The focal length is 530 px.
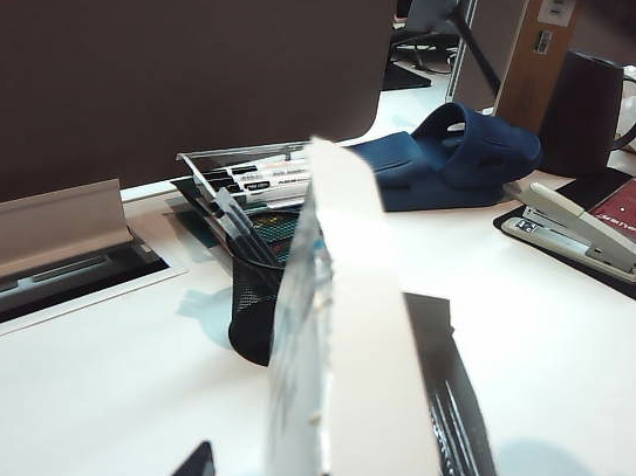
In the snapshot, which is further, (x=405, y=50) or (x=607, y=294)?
(x=405, y=50)

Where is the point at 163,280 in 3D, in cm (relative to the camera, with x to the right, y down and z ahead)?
(-14.6, 4.0, 51.2)

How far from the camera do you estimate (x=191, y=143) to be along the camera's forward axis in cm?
63.0

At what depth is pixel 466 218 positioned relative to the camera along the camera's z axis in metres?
0.681

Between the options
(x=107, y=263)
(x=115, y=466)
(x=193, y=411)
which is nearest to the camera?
(x=115, y=466)

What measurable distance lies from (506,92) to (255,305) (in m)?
0.524

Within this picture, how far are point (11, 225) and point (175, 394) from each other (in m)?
0.242

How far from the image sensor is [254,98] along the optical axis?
2.155ft

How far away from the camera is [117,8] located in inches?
20.01

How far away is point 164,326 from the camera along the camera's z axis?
45.8cm

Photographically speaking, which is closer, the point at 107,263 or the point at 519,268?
the point at 107,263

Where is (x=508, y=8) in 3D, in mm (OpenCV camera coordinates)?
(309, -371, 858)

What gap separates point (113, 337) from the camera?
0.442 meters

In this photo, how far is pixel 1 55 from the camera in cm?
46.7

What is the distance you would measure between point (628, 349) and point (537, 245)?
0.175 metres

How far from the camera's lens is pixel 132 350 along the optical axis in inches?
17.01

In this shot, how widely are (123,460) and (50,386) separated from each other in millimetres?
89

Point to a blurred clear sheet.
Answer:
(299,377)
